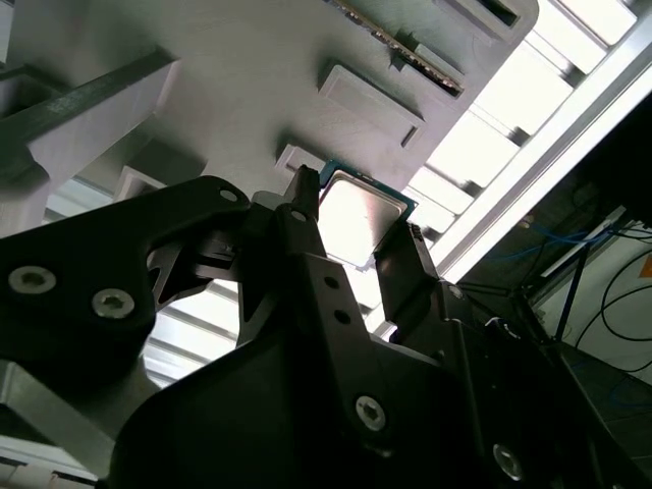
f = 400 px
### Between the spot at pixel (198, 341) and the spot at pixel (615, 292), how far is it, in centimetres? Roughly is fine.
135 centimetres

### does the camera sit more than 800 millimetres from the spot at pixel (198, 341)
No

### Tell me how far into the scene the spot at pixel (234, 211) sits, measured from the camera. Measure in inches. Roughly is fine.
4 inches

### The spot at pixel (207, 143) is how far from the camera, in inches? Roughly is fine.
9 inches

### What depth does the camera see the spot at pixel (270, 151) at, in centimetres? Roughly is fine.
23 centimetres

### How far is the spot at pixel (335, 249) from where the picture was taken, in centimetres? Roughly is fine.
16 centimetres

